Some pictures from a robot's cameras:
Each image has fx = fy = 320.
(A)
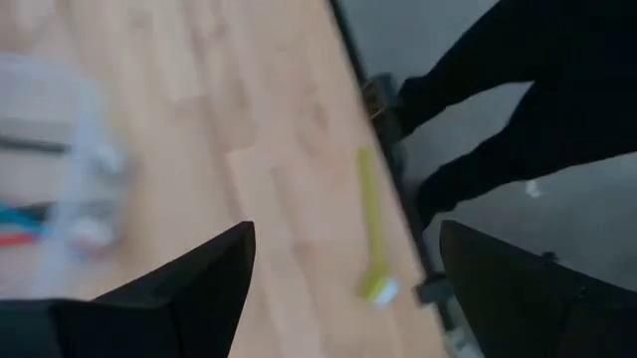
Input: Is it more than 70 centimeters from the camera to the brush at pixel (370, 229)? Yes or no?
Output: no
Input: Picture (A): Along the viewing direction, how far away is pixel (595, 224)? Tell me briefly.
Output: Measured from the camera, pixel (595, 224) is 147.1 centimeters away.
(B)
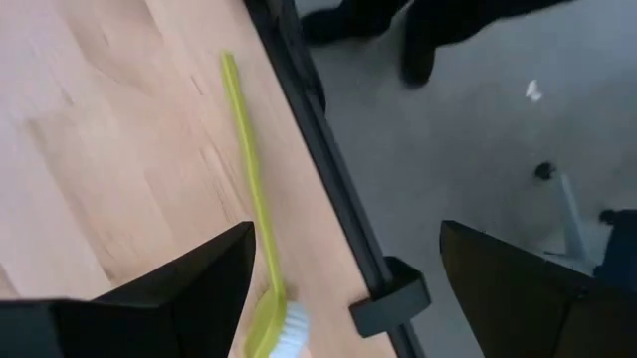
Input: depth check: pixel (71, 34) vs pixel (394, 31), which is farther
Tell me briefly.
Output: Between pixel (71, 34) and pixel (394, 31), the more distant from the lens is pixel (394, 31).
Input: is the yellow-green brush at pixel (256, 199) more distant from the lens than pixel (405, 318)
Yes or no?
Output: no
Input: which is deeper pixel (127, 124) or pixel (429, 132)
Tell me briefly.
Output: Comparing how far pixel (127, 124) and pixel (429, 132) are from the camera, the farther is pixel (429, 132).
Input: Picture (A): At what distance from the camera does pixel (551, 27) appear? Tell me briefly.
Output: Pixel (551, 27) has a depth from the camera of 59.4 centimeters.
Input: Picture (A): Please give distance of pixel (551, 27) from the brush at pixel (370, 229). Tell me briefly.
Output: The vector from pixel (551, 27) to the brush at pixel (370, 229) has a length of 53.6 centimeters.
